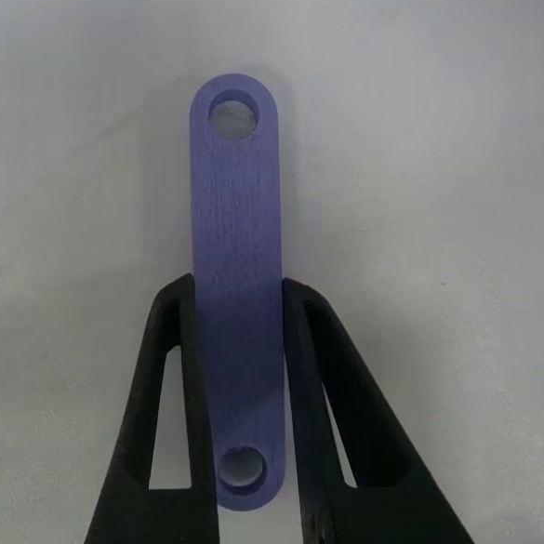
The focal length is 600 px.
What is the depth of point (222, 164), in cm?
12.3
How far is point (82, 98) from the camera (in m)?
0.130
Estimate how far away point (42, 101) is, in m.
0.130
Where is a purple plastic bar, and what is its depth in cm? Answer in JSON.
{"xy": [233, 164], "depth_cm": 12.3}
